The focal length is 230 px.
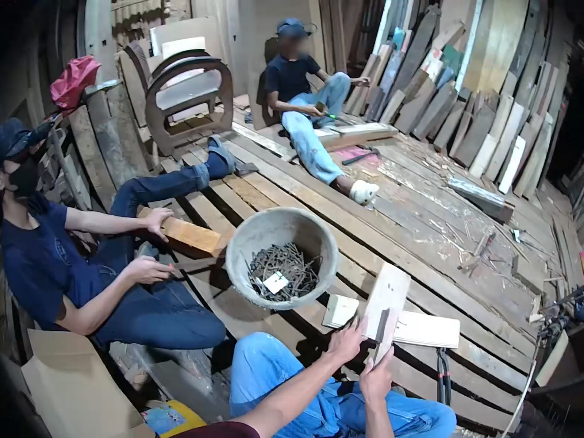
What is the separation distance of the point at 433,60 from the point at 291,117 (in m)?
1.342

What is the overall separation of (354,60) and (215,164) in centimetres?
224.8

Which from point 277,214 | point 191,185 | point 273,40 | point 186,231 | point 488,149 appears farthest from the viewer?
point 488,149

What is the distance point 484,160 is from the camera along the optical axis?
1.186 meters

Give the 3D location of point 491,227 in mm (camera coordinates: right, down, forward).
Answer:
(1171, 57, 937)

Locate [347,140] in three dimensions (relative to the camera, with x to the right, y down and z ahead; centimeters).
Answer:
(34.8, -50.1, 134.5)

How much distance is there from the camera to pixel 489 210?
972 mm

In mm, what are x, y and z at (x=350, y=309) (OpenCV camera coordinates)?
(175, 278, 631)

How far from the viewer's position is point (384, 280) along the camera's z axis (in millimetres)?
622

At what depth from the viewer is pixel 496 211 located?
3.036ft

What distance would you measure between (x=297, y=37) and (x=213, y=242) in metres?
1.225

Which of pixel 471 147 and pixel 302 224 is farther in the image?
pixel 471 147

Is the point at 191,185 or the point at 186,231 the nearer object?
the point at 186,231

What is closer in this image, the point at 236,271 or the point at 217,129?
the point at 236,271

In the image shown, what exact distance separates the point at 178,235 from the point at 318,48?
173.8 centimetres

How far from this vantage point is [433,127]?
1397 mm

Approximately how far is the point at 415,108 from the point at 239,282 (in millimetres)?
1746

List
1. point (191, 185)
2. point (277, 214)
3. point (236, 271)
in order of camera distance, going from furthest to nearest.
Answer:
point (191, 185), point (277, 214), point (236, 271)

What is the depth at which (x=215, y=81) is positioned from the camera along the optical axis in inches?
48.20

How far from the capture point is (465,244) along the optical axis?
0.894m

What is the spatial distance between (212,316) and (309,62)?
158.6cm

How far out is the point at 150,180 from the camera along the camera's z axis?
805 millimetres

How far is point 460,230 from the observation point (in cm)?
94.3
